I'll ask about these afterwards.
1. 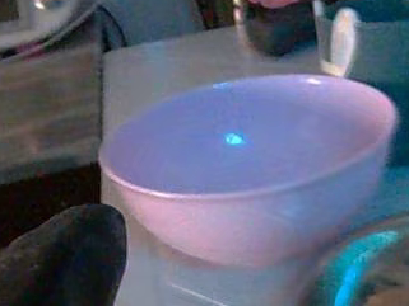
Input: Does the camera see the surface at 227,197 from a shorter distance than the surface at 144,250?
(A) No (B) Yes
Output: B
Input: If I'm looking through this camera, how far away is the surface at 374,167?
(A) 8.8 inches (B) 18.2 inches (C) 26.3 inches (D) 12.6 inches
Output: A
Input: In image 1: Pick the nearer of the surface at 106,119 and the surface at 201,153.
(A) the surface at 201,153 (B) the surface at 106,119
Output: A
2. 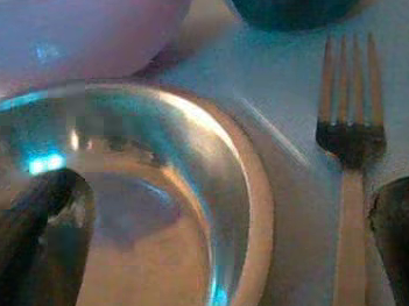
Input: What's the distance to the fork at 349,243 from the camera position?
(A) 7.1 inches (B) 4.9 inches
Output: B
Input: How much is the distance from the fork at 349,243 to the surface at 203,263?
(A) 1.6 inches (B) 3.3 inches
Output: A
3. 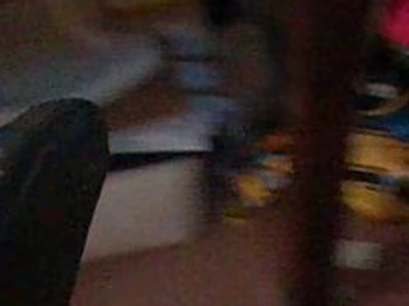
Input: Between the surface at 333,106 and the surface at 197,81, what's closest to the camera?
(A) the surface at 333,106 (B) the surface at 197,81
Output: A
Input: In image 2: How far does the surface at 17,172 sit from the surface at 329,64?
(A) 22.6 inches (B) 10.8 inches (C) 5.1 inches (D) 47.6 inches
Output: C
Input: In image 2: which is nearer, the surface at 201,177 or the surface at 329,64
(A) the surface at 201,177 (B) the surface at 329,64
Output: A
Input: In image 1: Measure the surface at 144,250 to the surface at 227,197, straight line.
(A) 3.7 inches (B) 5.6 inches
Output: A
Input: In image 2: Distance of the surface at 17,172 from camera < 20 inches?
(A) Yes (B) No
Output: A
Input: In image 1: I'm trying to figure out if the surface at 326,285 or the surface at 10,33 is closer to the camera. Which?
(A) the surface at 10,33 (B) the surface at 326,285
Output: B
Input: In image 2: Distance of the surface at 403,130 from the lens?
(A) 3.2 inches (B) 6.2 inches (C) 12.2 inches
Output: B
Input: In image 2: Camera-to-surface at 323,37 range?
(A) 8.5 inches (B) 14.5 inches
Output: A
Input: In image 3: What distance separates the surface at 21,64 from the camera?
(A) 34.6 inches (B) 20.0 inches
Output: A
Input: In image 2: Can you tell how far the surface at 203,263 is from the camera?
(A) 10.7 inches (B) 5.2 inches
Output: B
